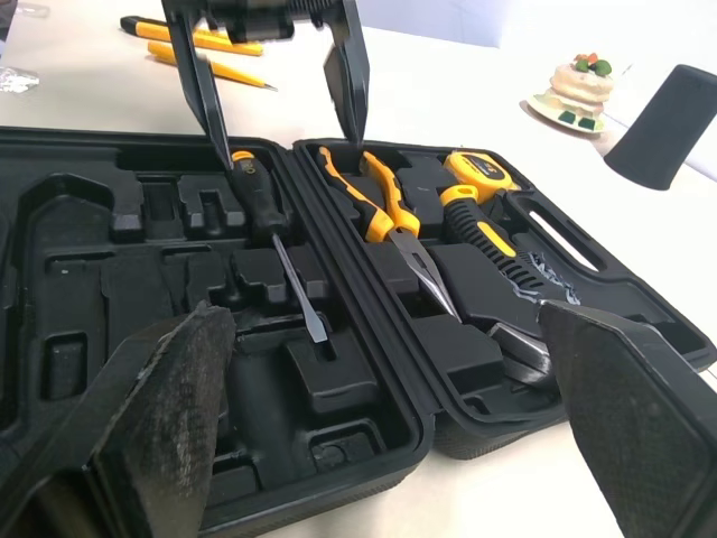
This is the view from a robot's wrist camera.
Q1. Which is nearer in depth, pixel column 319, row 168 or pixel column 513, row 181?
A1. Pixel column 319, row 168 sits closer.

Q2. In terms of distance from the camera, does pixel column 361, row 428 exceed pixel column 685, row 72? Reply YES or NO.
A2. NO

Q3. Tell me how far into the scene pixel column 608, row 344 sits, measured from the camera.
A3. Looks like 7.3 centimeters.

